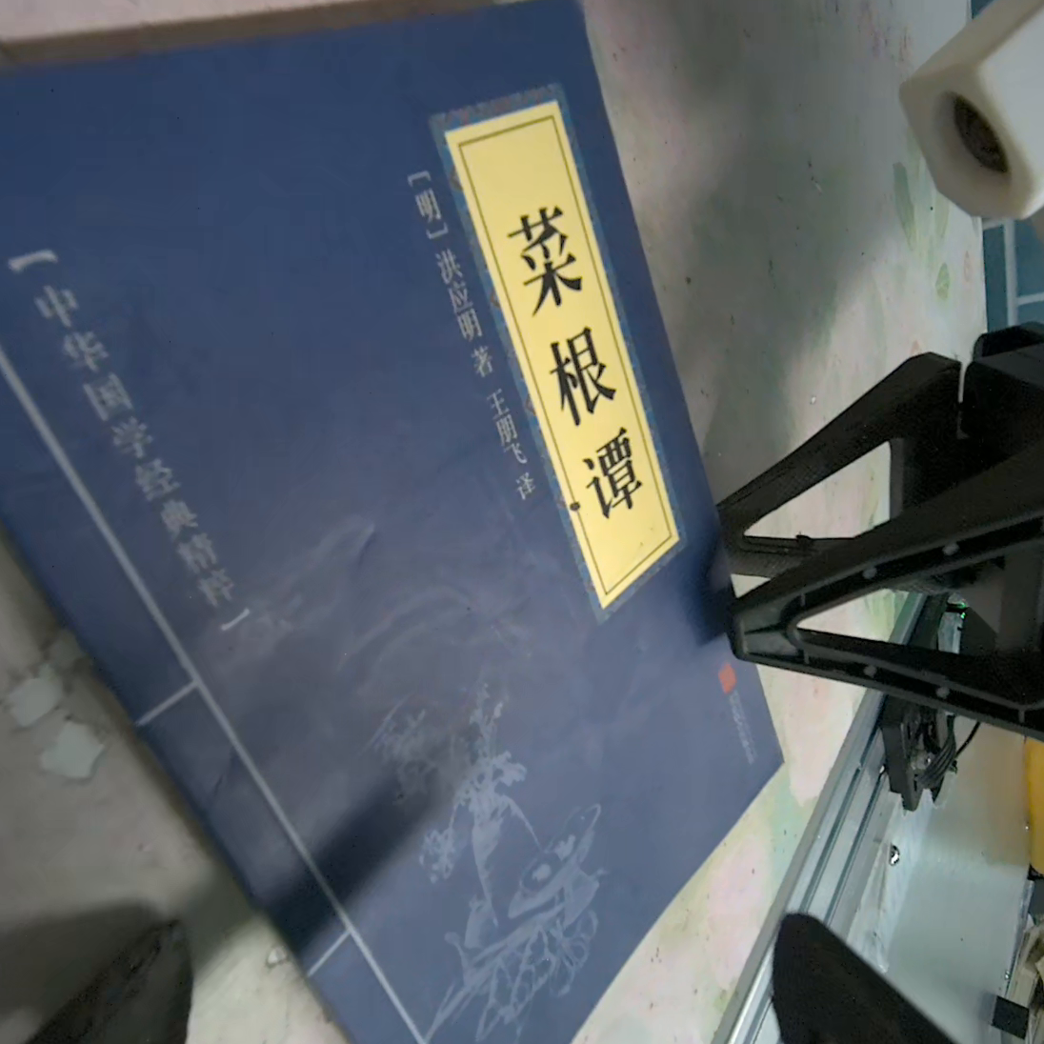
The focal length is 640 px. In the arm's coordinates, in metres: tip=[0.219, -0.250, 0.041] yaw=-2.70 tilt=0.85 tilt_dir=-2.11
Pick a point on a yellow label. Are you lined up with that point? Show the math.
Yellow label: at (512, 151)
Where the gripper would land if it went straight down: (380, 890)
Offset right in the picture ≈ 0.028 m
Offset up in the picture ≈ 0.126 m
Picture right, in the arm's axes = (cos(yaw), sin(yaw)) = (cos(-2.70), sin(-2.70)) = (-0.904, -0.427)
Picture up, in the arm's axes = (-sin(yaw), cos(yaw)) = (0.427, -0.904)
Move = offset right × picture right + offset up × picture up = 0.028 × (-0.904, -0.427) + 0.126 × (0.427, -0.904) = (0.028, -0.126) m
Goal = tip + move = (0.219, -0.250) + (0.028, -0.126) = (0.247, -0.376) m
Length of the move = √(0.028² + (-0.126)²) = 0.129 m
Lined up (within 0.02 m)? 0.129 ≥ 0.02, so no
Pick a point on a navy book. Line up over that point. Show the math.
Navy book: at (251, 294)
Where the gripper would land if it went straight down: (380, 890)
Offset right in the picture ≈ -0.022 m
Offset up in the picture ≈ 0.089 m
Picture right, in the arm's axes = (cos(yaw), sin(yaw)) = (cos(-2.70), sin(-2.70)) = (-0.904, -0.427)
Picture up, in the arm's axes = (-sin(yaw), cos(yaw)) = (0.427, -0.904)
Move = offset right × picture right + offset up × picture up = -0.022 × (-0.904, -0.427) + 0.089 × (0.427, -0.904) = (0.058, -0.071) m
Goal = tip + move = (0.219, -0.250) + (0.058, -0.071) = (0.277, -0.321) m
Length of the move = √(0.058² + (-0.071)²) = 0.092 m
Lined up before the move (within 0.02 m)? 0.092 ≥ 0.02, so no
